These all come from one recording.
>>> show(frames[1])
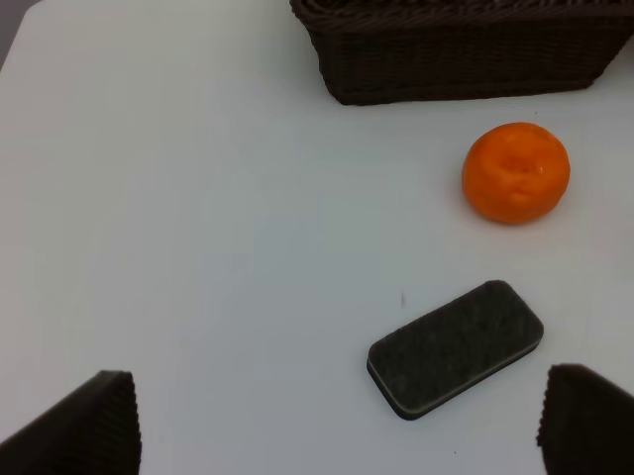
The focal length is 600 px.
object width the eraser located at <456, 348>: 5 centimeters
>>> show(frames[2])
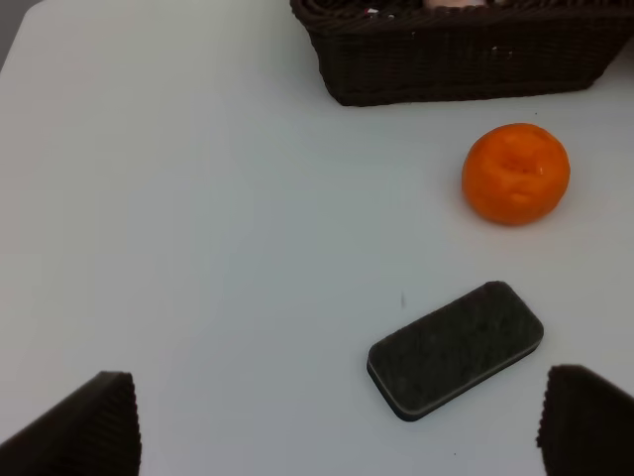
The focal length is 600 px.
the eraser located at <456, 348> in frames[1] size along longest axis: 11 centimeters
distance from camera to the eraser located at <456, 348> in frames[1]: 38 centimeters
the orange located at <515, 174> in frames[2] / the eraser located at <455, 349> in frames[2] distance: 13 centimeters
